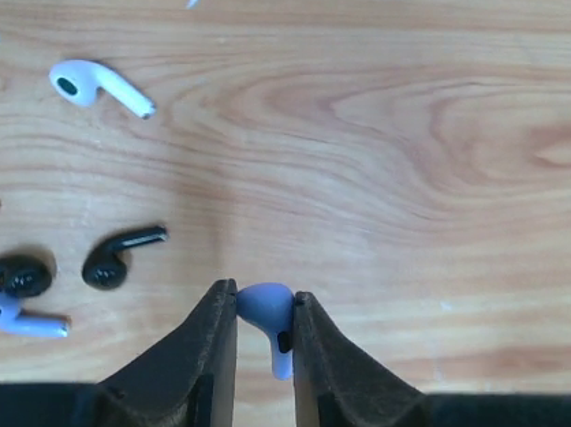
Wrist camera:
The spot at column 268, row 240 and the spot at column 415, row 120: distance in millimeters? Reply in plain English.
About 69 millimeters.
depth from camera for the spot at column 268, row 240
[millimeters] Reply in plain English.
It's roughly 198 millimeters from the lens.
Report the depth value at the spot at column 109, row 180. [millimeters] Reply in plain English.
Approximately 182 millimeters.
